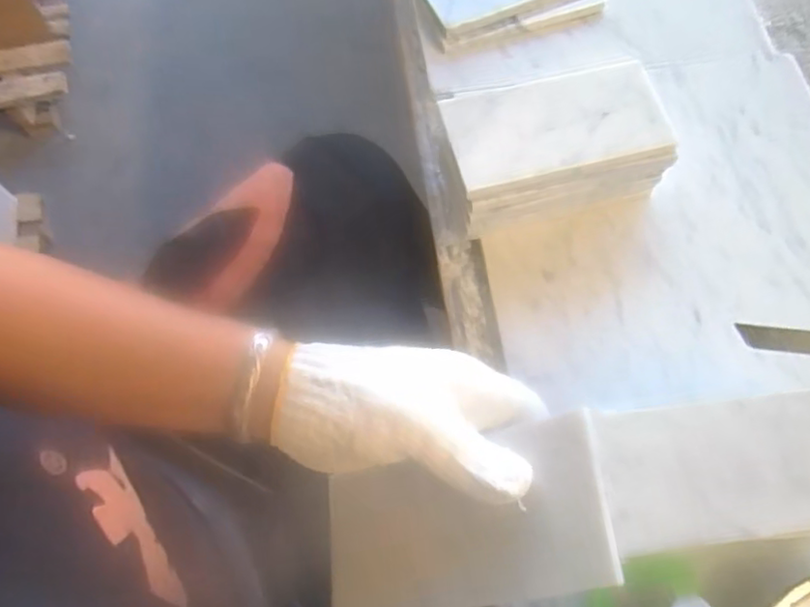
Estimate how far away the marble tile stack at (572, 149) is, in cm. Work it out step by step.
Endpoints: (455, 172), (668, 124)
Real size ≈ 16.3 cm
Apparent size = sqrt((668 - 455)^2 + (172 - 124)^2) = 218 px
Focal length ≈ 630 px
Distance = focal length * real size / apparent size = 630 * 16.3 / 218 = 47.1 cm
